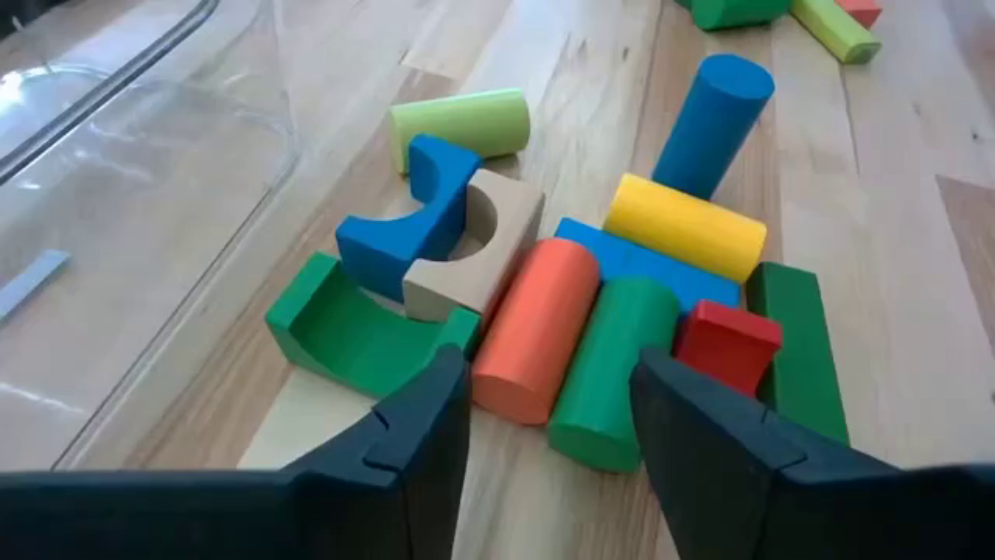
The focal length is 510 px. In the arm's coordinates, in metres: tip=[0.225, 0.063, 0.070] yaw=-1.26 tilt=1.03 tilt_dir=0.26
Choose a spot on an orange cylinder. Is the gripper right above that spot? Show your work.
Orange cylinder: at (537, 327)
Going straight down, the gripper lands at: (520, 471)
Offset right in the image: about 0.003 m
Offset up in the image: about 0.034 m
Image right, in the arm's axes = (cos(yaw), sin(yaw)) = (cos(-1.26), sin(-1.26)) = (0.306, -0.952)
Image up, in the arm's axes = (-sin(yaw), cos(yaw)) = (0.952, 0.306)
Move = offset right * image right + offset up * image up = 0.003 * (0.306, -0.952) + 0.034 * (0.952, 0.306) = (0.033, 0.008) m
New position = tip + move = (0.225, 0.063) + (0.033, 0.008) = (0.258, 0.071) m
Length of the move = sqrt(0.033^2 + 0.008^2) = 0.034 m
Lined up (within 0.02 m)? 0.034 >= 0.02, so no
